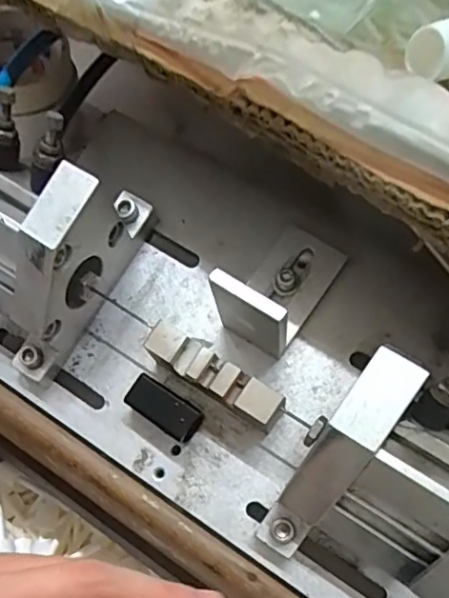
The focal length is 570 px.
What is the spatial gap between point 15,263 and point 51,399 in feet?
0.248

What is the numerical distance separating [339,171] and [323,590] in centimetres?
18.2

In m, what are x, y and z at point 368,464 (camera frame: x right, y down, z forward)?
(0.054, 0.064, 0.211)

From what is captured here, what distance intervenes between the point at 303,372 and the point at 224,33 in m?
0.144

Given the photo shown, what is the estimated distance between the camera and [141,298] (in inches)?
12.24

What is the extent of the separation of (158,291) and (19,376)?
0.090 metres

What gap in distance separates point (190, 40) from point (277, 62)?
0.125 feet

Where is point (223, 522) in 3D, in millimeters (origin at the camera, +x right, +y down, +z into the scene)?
(0, 112, 265)

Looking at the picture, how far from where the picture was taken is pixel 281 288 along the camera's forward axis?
0.296 meters

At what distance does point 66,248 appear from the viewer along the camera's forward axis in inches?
10.16

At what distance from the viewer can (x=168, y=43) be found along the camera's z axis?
256 mm

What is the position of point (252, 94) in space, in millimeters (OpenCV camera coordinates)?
(8, -70, 242)

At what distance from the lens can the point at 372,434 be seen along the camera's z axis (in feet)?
0.689

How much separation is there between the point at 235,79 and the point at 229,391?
0.120m

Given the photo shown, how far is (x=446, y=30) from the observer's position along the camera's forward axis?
0.781 feet

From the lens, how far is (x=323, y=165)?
0.240 metres

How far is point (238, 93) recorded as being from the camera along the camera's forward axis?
24.6cm

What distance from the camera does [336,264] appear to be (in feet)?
0.988
